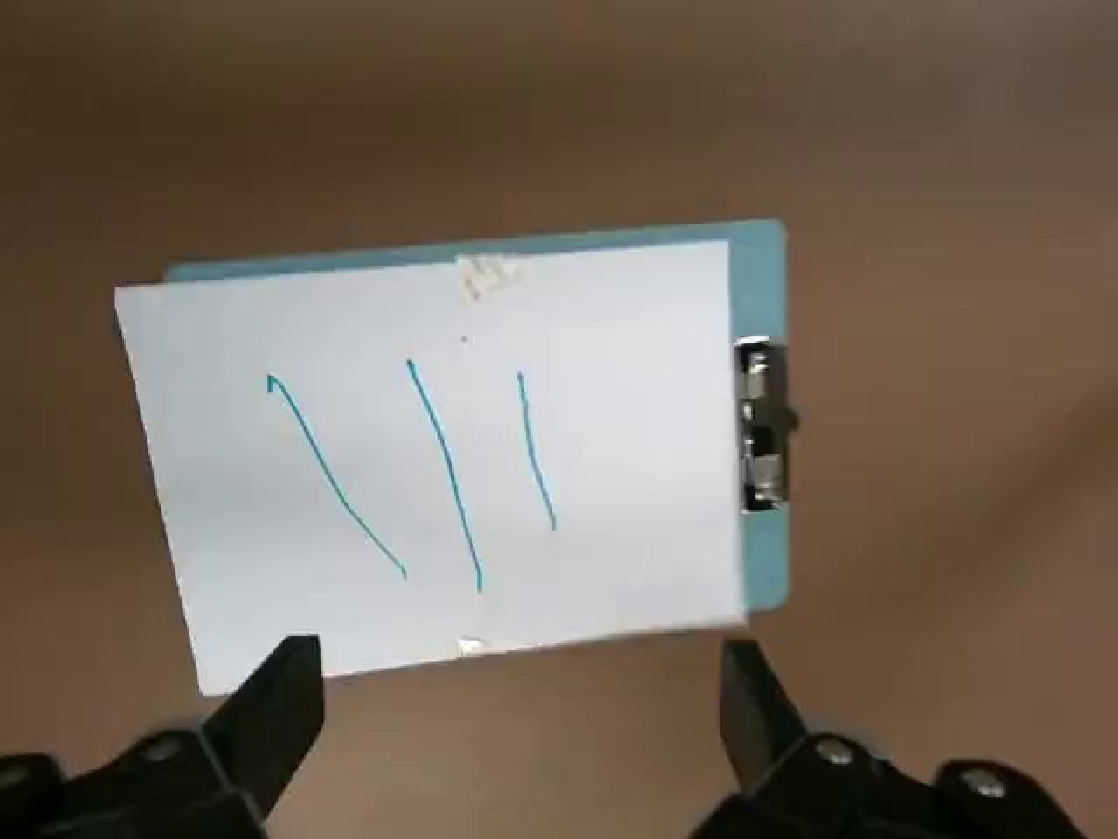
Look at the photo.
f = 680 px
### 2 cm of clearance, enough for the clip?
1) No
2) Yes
1)

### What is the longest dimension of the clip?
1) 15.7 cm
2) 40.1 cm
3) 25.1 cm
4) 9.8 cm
4)

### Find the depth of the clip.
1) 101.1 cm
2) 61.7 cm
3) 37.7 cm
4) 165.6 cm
3)

